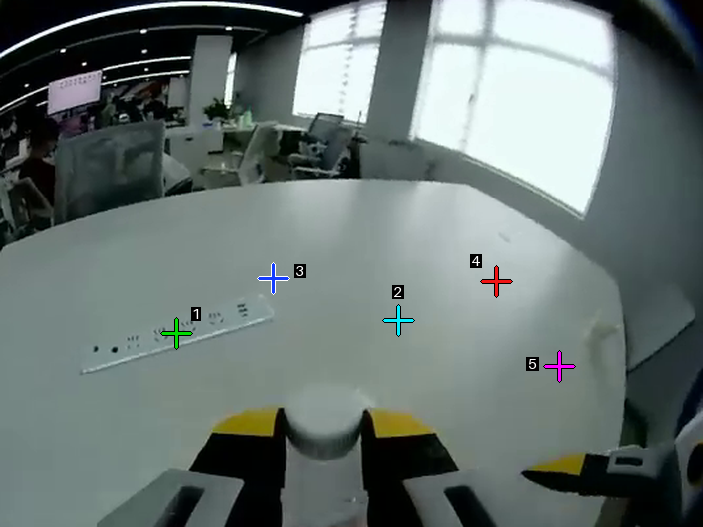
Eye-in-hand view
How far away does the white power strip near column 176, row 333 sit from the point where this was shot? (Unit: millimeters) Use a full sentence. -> The estimated depth of the white power strip near column 176, row 333 from the camera is 316mm.
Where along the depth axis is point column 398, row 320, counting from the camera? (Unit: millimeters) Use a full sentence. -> Seen from the camera, point column 398, row 320 lies at a depth of 396mm.
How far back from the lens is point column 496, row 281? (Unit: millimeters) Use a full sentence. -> Seen from the camera, point column 496, row 281 lies at a depth of 525mm.
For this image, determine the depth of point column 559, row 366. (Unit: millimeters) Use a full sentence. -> The z-distance from the camera to point column 559, row 366 is 343mm.
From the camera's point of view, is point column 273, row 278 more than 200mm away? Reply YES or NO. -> YES.
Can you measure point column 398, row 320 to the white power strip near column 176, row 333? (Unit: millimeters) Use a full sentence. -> Going straight from point column 398, row 320 to the white power strip near column 176, row 333 covers 316mm.
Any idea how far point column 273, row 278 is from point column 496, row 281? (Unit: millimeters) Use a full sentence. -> The vector from point column 273, row 278 to point column 496, row 281 has a length of 437mm.
